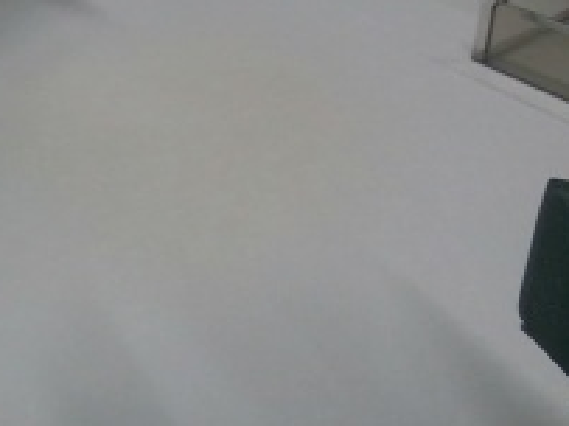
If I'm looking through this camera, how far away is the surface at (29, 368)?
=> approximately 6.7 in
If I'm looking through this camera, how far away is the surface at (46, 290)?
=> approximately 7.5 in
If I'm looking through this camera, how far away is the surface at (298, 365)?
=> approximately 6.9 in
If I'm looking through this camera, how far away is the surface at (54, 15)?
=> approximately 13.6 in
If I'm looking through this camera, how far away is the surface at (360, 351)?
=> approximately 7.1 in
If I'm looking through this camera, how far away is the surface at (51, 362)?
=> approximately 6.8 in
